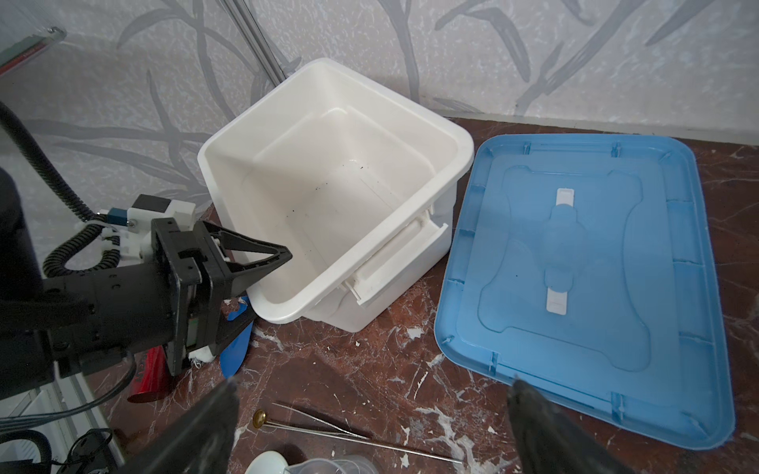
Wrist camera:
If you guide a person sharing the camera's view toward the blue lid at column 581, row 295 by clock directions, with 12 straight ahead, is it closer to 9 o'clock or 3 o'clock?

3 o'clock

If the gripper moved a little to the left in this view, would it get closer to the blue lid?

no

